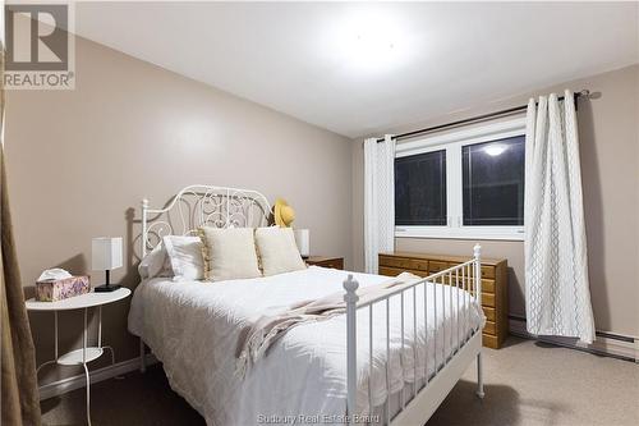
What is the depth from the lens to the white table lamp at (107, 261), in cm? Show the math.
Opposite edges: (106, 237), (107, 292)
Actual size across the line of sight ~ 35.5 cm
Apparent size = sqrt((107 - 106)**2 + (292 - 237)**2) = 55 px
Focal length ~ 310 px
Depth = focal length * actual size / apparent size = 310 * 35.5 / 55 = 200.1 cm
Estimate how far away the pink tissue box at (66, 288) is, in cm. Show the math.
Opposite edges: (35, 293), (90, 284)
Actual size across the line of sight ~ 32.2 cm
Apparent size = sqrt((90 - 35)**2 + (293 - 284)**2) = 56 px
Depth = focal length * actual size / apparent size = 310 * 32.2 / 56 = 178.2 cm
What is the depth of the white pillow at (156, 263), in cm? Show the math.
Opposite edges: (161, 242), (161, 277)
Actual size across the line of sight ~ 26.4 cm
Apparent size = 277 - 242 = 35 px
Depth = focal length * actual size / apparent size = 310 * 26.4 / 35 = 233.8 cm
